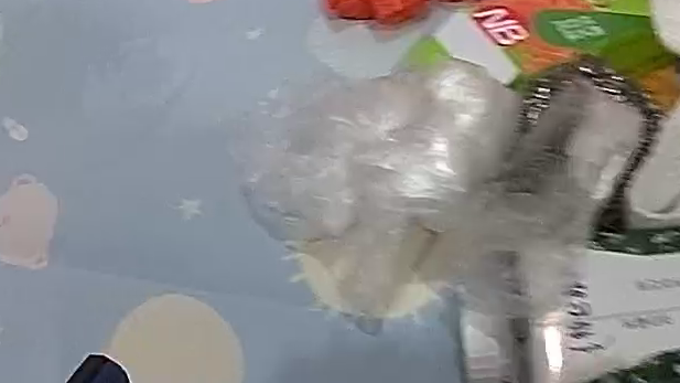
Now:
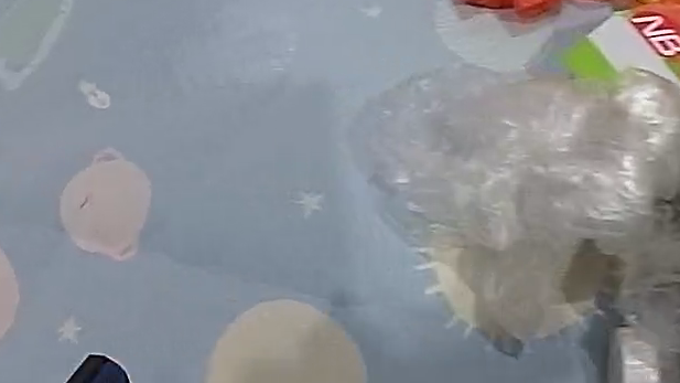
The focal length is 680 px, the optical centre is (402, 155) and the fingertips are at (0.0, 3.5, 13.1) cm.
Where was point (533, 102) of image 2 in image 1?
[362, 98]
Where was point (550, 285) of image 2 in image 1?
[393, 265]
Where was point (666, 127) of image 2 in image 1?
[474, 108]
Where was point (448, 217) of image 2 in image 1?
[294, 210]
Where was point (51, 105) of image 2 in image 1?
out of view
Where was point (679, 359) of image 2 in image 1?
[515, 326]
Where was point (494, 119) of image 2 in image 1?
[325, 117]
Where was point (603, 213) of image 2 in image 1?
[414, 192]
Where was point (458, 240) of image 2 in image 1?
[311, 230]
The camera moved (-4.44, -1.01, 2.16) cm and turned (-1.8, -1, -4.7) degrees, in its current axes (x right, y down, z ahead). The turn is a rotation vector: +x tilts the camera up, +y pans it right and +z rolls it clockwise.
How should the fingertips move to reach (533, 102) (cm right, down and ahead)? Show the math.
Match in image 1: (362, 98)
Lens distortion: small
With the camera's turn undone = (362, 98) rotated by (1.8, 1, 4.7) degrees = (379, 74)
Disparity in x = 379 - 533 = -154 px
Pixels from centre = 379 - 402 = -23 px
Depth = (focal length * move right - pixels from centre * move ahead) / disparity = (680 * (-4.44) - (-23) * 2.16) / (-154) = (-3019.2 - (-49.68)) / (-154) = -2969.52 / (-154) = 19.3 cm
Right of the camera = (x - centre x) * depth / focal length = (533 - 402) * 19.3 / 680 = 3.7 cm
Down from the camera = (y - centre y) * depth / focal length = (102 - 155) * 19.3 / 680 = -1.5 cm
Offset = (right, down, depth) - fingertips = (3.7, -1.5, 19.3) - (0.0, 3.5, 13.1) = (3.7, -5.0, 6.2) cm
Between the fingers? no
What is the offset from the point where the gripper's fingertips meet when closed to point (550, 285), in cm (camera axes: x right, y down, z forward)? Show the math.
Match in image 1: (393, 265)
Lens distortion: small
With the camera's turn undone = (393, 265) rotated by (1.8, 1, 4.7) degrees = (397, 243)
Disparity in x = 397 - 550 = -153 px
Pixels from centre = 397 - 402 = -5 px
Depth = (focal length * move right - pixels from centre * move ahead) / disparity = (680 * (-4.44) - (-5) * 2.16) / (-153) = (-3019.2 - (-10.8)) / (-153) = -3008.4 / (-153) = 19.7 cm
Right of the camera: about 4.4 cm
Down from the camera: about 3.9 cm
Offset = (right, down, depth) - fingertips = (4.4, 3.9, 19.7) - (0.0, 3.5, 13.1) = (4.4, 0.4, 6.6) cm
Between the fingers? no
